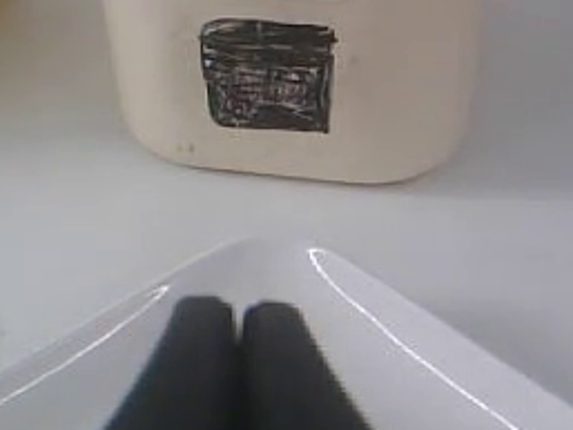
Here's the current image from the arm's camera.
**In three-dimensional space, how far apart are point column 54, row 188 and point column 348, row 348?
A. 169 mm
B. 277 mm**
A.

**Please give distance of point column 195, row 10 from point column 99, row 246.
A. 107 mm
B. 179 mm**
A.

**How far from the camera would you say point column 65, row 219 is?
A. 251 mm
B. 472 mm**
B.

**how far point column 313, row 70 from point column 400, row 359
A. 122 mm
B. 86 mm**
A.

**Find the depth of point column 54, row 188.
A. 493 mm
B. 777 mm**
A.

